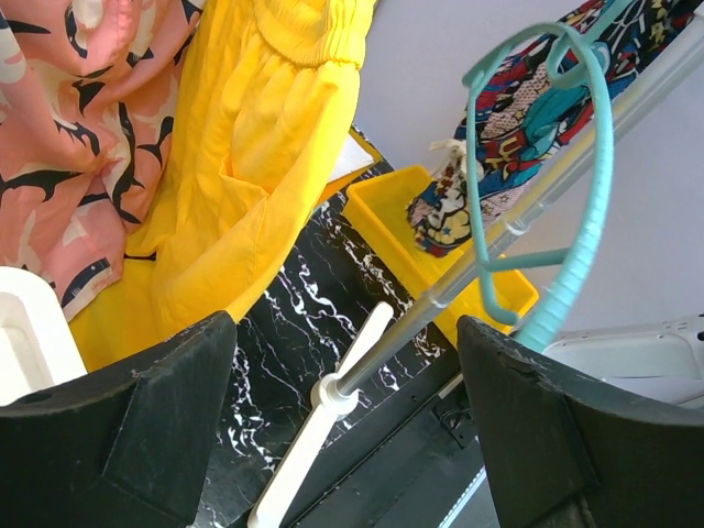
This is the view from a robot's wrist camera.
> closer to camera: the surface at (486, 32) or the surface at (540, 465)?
surface at (540, 465)
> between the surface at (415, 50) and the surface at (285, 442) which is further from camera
surface at (415, 50)
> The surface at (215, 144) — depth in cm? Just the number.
33.1
